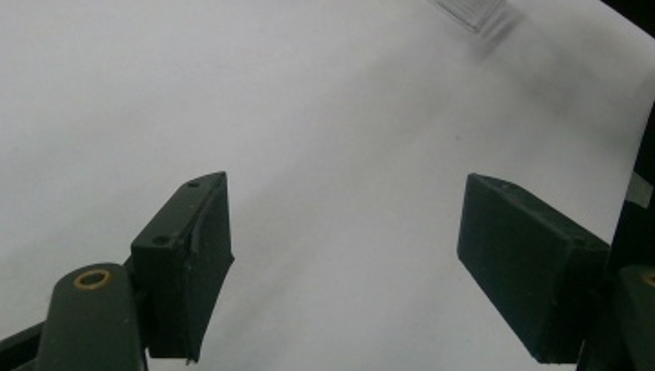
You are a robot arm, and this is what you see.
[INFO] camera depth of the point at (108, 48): 200 millimetres.
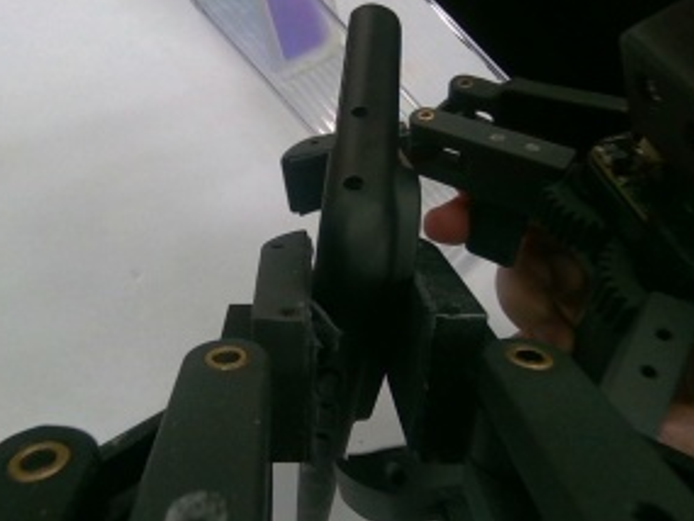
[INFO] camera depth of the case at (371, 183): 87 millimetres.
